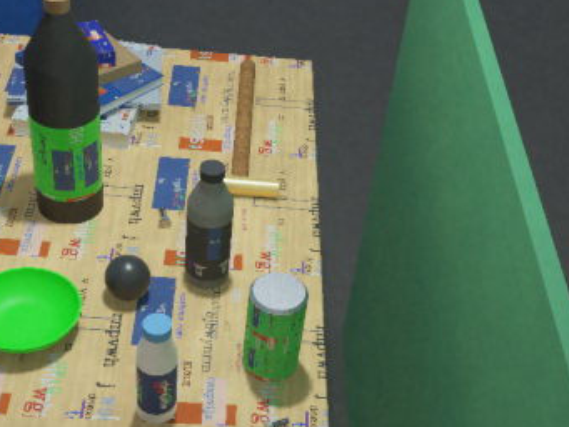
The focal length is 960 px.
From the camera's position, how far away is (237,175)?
135.2 centimetres

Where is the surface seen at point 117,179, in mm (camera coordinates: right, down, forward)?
(-236, -48, 1361)

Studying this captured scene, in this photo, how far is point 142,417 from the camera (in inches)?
41.35

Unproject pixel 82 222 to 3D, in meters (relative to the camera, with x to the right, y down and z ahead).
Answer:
(-0.269, 0.013, 1.285)

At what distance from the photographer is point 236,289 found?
3.996 ft

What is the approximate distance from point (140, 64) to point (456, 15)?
1.612 ft

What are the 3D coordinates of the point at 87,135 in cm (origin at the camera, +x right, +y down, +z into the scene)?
(-24.5, -9.6, 120.3)

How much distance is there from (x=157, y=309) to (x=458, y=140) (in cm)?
42.5

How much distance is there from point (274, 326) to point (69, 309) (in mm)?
268

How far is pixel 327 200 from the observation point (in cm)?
245.3

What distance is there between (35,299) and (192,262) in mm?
194

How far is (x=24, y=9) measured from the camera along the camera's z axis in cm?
265.2

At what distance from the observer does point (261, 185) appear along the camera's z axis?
134.4 cm

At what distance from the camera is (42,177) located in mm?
1239

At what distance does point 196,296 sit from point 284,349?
7.10 inches

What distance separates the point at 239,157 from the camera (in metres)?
1.38

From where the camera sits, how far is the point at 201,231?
115.0 centimetres
